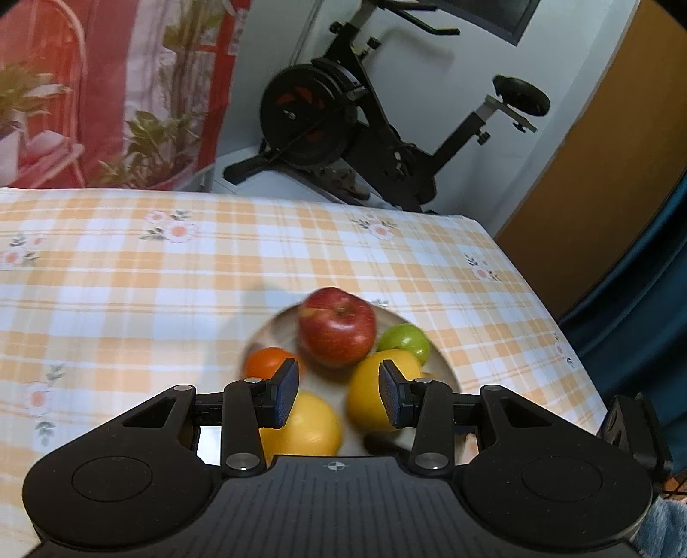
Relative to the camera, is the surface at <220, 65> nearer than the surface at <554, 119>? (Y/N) Y
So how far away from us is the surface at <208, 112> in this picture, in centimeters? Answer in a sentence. Seen from the camera, the surface at <208, 112> lies at a depth of 74.9 centimetres.
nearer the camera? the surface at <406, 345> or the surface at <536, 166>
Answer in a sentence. Of the two, the surface at <406, 345> and the surface at <536, 166>, the one nearest the camera is the surface at <406, 345>.
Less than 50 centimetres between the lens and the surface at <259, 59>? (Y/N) N
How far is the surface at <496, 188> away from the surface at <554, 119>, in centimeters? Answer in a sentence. From the surface at <496, 188> to the surface at <554, 119> it is 41.2 centimetres.
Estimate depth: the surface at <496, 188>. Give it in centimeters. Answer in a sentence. From the look of it, the surface at <496, 188> is 120.3 centimetres from the camera.
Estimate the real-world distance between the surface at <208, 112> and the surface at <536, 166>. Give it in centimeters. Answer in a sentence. Measured in 3D, the distance from the surface at <208, 112> to the surface at <536, 166> is 119.1 centimetres.
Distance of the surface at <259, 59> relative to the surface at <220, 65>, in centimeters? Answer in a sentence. The distance separating the surface at <220, 65> and the surface at <259, 59> is roughly 63.6 centimetres.
